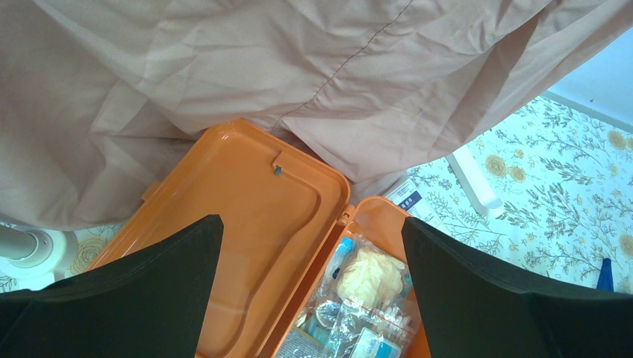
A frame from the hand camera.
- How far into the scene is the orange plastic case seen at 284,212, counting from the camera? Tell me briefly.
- I'd say 31.0 cm.
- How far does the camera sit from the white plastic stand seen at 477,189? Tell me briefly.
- 45.9 cm or so.
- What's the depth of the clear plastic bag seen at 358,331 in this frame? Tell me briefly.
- Looks like 33.9 cm.
